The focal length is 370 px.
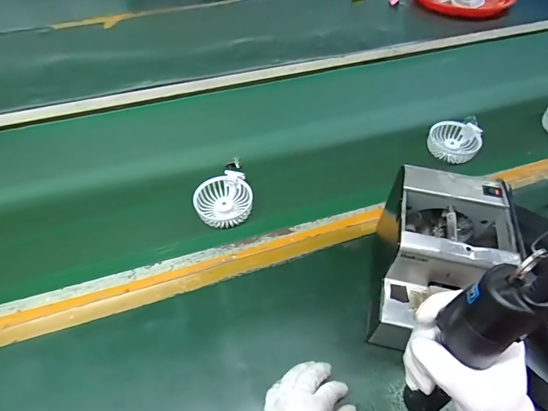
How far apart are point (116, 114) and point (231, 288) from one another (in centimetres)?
49.3

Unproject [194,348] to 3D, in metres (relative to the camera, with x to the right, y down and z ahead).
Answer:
(-0.100, 0.180, 0.454)

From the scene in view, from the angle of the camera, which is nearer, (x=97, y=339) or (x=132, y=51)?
(x=97, y=339)

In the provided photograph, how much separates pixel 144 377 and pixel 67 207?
46.3 cm

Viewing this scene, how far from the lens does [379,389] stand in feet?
1.374

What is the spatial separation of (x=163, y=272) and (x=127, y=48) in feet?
2.205

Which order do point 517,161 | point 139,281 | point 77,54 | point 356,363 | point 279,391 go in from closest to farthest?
point 279,391, point 356,363, point 139,281, point 517,161, point 77,54

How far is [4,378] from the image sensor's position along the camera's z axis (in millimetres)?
438

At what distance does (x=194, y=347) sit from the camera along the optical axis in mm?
455

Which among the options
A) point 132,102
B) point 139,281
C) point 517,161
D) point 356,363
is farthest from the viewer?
point 132,102

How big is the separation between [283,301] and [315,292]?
4.5cm

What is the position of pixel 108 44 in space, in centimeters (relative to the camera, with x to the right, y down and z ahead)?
(-41.2, -39.9, 94.1)

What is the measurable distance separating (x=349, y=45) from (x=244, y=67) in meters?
0.257

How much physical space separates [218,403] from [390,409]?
0.650 feet

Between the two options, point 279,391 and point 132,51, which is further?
point 132,51

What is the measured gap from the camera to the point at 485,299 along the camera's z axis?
0.689ft

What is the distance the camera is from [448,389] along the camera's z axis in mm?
246

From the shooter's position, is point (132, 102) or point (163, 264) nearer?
point (163, 264)

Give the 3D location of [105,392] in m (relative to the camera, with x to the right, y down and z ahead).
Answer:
(-0.196, 0.219, 0.422)

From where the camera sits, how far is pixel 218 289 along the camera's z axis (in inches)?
19.67

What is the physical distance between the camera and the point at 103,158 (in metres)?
0.789

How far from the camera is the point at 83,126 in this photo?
756 millimetres

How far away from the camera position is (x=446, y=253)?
364mm
